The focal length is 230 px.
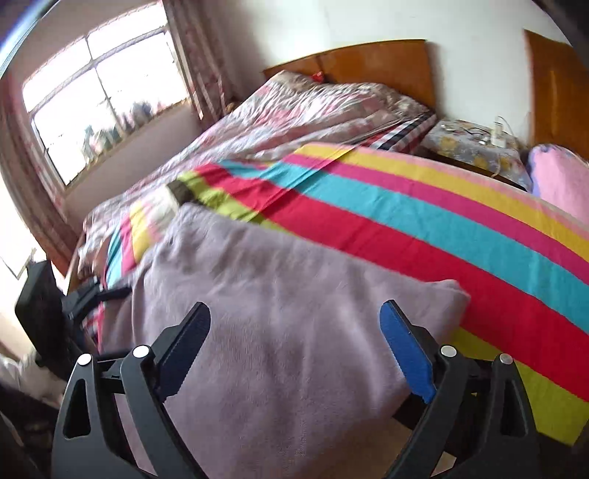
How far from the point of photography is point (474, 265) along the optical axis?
168 millimetres

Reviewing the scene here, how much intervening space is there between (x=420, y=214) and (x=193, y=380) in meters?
0.275

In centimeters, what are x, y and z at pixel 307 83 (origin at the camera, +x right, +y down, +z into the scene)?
(8.3, -114.7, 133.2)

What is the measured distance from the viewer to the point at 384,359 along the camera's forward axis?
113mm

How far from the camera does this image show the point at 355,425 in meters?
0.090

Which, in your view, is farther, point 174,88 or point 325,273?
point 174,88

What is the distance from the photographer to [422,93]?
0.963 m

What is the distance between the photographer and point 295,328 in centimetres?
14.1

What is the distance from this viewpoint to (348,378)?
10.9 cm

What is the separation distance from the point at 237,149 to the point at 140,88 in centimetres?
178.5

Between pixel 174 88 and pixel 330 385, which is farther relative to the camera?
pixel 174 88

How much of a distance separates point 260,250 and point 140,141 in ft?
7.262

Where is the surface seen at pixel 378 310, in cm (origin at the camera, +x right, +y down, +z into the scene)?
(5.5, 4.5, 14.1)

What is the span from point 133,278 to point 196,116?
224.6cm

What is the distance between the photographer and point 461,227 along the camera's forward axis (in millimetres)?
204

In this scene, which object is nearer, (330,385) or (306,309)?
(330,385)

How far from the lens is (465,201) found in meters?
0.225
